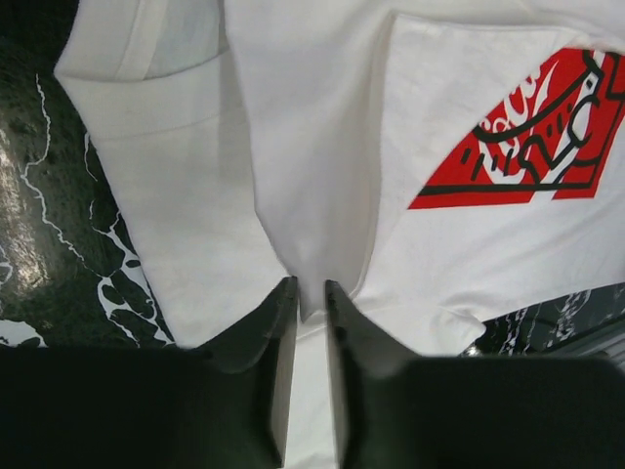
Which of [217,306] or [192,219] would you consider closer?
[192,219]

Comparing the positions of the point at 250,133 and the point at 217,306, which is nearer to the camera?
the point at 250,133

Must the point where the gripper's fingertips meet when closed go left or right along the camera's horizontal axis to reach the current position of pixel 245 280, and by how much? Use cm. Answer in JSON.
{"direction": "left", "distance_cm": 3.9}

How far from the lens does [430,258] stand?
0.29 metres

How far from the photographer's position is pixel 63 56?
15.0 centimetres

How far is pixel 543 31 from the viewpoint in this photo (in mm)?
247

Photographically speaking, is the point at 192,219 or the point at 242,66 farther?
the point at 192,219

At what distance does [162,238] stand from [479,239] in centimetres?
24.5

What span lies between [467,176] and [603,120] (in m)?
0.16

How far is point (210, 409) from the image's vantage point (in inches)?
1.64

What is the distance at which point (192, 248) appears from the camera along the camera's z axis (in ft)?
0.67

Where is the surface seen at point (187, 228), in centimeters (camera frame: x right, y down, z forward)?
(-6.6, -0.5, 19.9)

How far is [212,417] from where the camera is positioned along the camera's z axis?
0.04m

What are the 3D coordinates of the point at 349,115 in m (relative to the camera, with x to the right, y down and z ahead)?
(0.020, -0.069, 0.213)

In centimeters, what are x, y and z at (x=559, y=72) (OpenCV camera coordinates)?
(18.5, -12.5, 28.5)

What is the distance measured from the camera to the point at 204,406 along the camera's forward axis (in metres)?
0.04

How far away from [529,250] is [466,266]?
0.09 metres

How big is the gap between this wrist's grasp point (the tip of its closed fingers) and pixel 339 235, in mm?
55

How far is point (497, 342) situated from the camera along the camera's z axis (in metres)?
0.40

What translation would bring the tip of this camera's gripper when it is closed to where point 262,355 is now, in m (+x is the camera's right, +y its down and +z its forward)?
(-0.008, 0.003, -0.075)

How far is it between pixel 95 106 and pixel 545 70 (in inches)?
11.62

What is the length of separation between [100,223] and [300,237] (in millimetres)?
95

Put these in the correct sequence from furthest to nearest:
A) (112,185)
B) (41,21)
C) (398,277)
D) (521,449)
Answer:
1. (398,277)
2. (112,185)
3. (41,21)
4. (521,449)

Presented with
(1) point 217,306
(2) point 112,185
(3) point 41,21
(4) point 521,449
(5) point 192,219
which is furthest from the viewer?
(1) point 217,306

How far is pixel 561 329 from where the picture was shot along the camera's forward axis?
1.493 feet

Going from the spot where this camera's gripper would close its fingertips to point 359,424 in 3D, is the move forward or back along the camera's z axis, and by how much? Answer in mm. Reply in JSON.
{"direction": "back", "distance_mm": 93}
